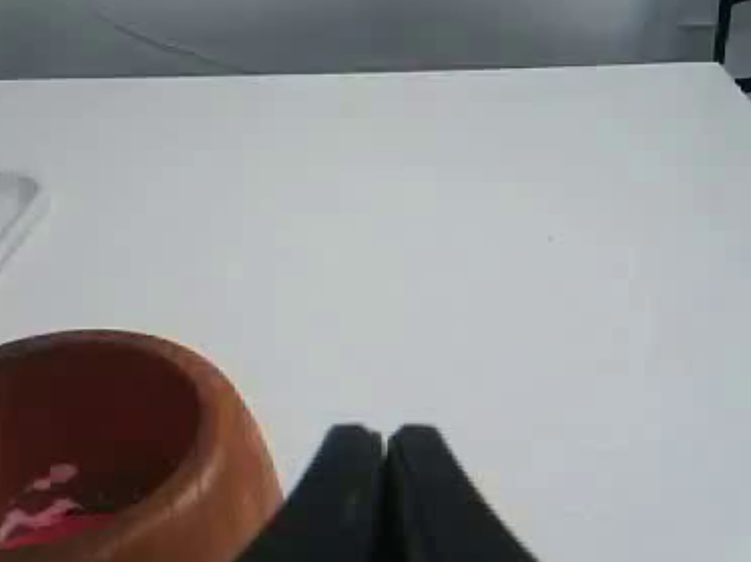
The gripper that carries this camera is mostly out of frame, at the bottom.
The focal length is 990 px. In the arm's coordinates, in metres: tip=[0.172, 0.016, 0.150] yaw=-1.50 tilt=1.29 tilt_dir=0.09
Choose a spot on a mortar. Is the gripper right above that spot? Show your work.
Mortar: at (53, 540)
Going straight down, the gripper lands: below the picture
Gap right in the picture ≈ -0.073 m
Gap up in the picture ≈ 0.064 m
Picture right, in the arm's axes = (cos(yaw), sin(yaw)) = (cos(-1.50), sin(-1.50)) = (0.071, -0.997)
Picture up, in the arm's axes = (-sin(yaw), cos(yaw)) = (0.997, 0.071)
Move = gap right × picture right + gap up × picture up = -0.073 × (0.071, -0.997) + 0.064 × (0.997, 0.071) = (0.059, 0.077) m
New position = tip + move = (0.172, 0.016) + (0.059, 0.077) = (0.231, 0.093) m
Distance to move = √(0.059² + 0.077²) = 0.097 m
Lined up (within 0.02 m)? 0.097 ≥ 0.02, so no
